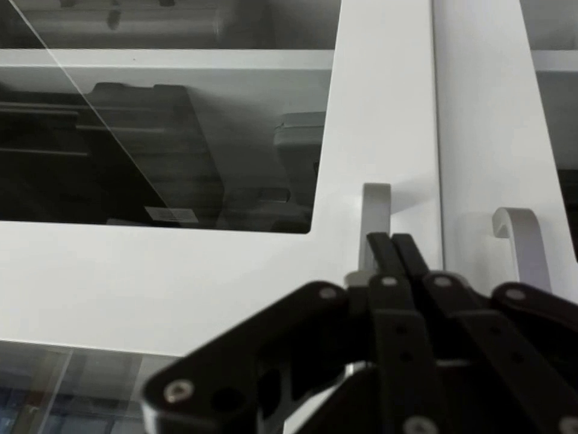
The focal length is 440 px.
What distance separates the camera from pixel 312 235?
0.219m

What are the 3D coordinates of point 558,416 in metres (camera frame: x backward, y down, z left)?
(-0.069, 0.032, -0.044)

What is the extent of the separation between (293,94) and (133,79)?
0.153 m

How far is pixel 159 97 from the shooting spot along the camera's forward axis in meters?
0.427

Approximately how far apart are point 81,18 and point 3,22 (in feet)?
0.358

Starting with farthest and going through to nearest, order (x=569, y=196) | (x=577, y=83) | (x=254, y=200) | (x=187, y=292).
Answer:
(x=254, y=200) > (x=569, y=196) > (x=577, y=83) > (x=187, y=292)

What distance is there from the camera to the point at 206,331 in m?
0.200

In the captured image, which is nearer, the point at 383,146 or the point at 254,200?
the point at 383,146

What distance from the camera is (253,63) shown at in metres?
0.397

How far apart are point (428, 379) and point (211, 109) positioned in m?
0.401

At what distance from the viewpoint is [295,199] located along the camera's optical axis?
20.25 inches

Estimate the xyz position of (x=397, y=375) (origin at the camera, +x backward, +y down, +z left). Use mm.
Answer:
(-81, 29, -20)

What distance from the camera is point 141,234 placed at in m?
0.234

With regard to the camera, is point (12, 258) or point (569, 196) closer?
point (12, 258)

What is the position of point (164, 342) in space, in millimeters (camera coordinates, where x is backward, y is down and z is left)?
(-201, 56, 56)

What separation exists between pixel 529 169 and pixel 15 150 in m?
0.471

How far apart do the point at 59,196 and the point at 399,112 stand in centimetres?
43.5

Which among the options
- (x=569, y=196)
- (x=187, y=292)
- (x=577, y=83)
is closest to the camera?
(x=187, y=292)

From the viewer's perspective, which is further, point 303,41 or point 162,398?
point 303,41

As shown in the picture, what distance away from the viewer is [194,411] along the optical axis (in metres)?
0.082

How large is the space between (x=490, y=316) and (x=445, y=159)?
0.170 meters

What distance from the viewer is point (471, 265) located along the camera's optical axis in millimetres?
217

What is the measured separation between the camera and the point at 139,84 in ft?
1.408
